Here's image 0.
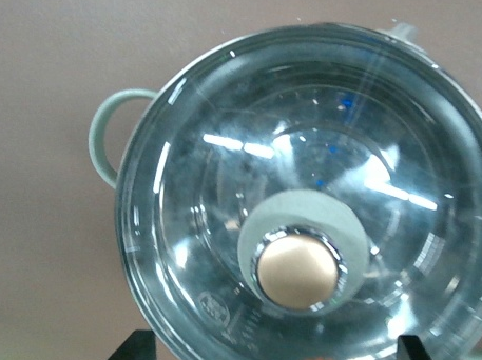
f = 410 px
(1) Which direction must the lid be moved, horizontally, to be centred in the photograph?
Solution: left
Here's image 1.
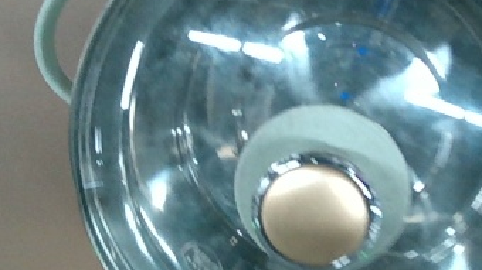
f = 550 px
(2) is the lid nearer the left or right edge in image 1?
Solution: right
